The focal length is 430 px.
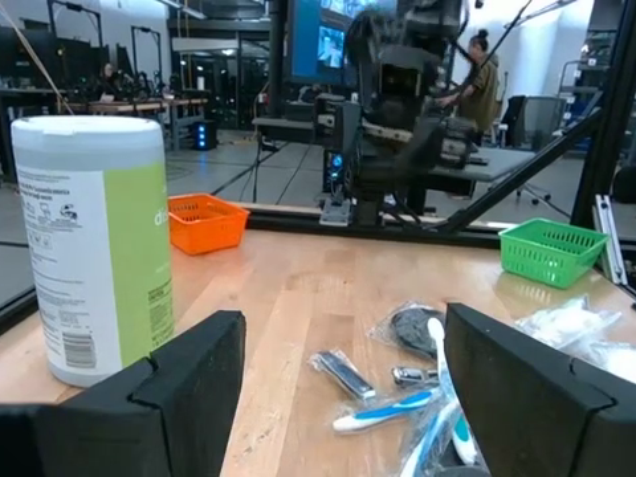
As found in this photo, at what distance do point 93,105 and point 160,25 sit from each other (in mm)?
1314

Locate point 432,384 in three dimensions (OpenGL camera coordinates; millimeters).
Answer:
(98, -126, -370)

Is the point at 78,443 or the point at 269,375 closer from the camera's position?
the point at 78,443

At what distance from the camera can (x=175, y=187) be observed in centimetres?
377.6

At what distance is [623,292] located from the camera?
60.2cm

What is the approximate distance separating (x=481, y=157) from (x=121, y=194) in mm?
1178

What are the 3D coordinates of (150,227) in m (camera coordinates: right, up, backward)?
(-0.134, 0.009, -0.337)

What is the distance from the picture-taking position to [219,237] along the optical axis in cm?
65.3

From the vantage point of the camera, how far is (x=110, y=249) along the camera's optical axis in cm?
31.7

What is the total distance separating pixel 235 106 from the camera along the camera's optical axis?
494.1 centimetres

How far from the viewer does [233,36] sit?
473.3 centimetres

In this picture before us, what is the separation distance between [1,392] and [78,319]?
0.096 metres

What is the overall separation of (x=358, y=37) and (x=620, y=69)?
0.410 meters

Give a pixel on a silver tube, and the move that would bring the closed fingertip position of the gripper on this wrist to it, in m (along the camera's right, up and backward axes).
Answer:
(342, 375), offset (0.015, -0.102, -0.272)

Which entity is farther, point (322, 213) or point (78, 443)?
point (322, 213)

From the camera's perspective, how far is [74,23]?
4.434 metres

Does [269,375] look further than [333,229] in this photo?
No

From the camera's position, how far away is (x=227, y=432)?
0.288 feet
